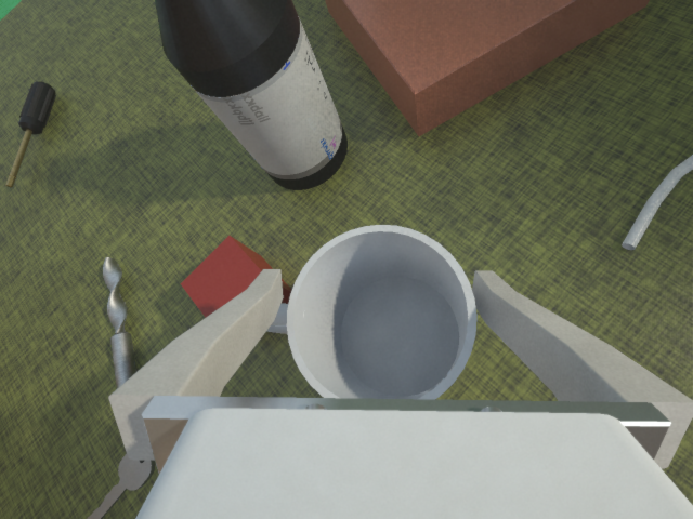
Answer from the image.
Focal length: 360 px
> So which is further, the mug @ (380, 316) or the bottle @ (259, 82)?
The mug
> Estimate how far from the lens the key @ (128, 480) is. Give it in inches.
8.5 inches
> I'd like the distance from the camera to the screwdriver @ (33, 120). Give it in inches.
13.2 inches
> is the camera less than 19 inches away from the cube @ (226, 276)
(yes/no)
Yes
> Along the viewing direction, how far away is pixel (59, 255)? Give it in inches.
11.5 inches
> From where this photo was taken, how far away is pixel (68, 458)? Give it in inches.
9.3 inches
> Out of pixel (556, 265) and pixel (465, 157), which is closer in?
Pixel (556, 265)
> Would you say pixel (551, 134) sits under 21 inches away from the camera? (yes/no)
Yes
